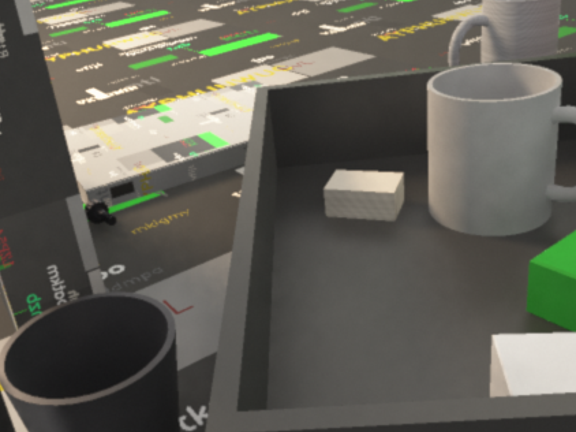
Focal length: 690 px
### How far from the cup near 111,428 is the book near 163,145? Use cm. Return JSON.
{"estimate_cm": 41.3}

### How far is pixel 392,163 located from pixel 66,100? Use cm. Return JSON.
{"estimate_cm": 49.3}

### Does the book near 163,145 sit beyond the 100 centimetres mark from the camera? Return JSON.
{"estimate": false}

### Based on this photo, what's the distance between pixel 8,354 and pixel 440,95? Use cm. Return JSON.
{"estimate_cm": 30.5}

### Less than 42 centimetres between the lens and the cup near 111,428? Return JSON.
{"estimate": true}

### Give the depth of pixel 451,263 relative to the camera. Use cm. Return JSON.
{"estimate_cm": 44.6}

